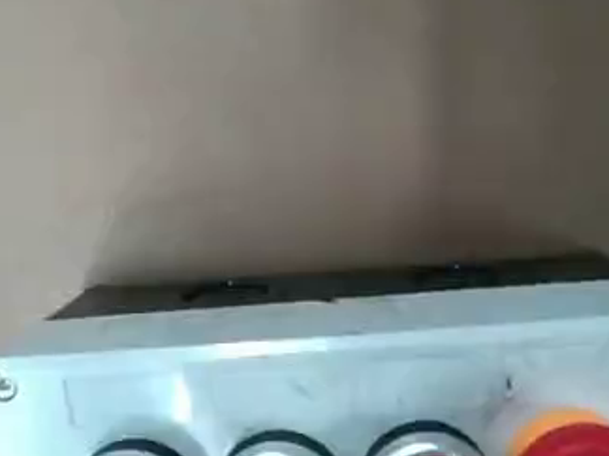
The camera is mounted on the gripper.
Between the point at [506, 27] and the point at [288, 318], the lens is nearest to the point at [288, 318].
Between the point at [275, 368] and the point at [478, 228], the lens is nearest to the point at [275, 368].
The point at [87, 6] appears at a camera distance of 216 mm.
Relative to the camera, the point at [412, 265] sits at a depth of 222 mm.
The camera's distance to the point at [153, 212] comes out to 224 mm.
The segment joining the point at [506, 27] and the point at [275, 368] has a length of 120 mm.
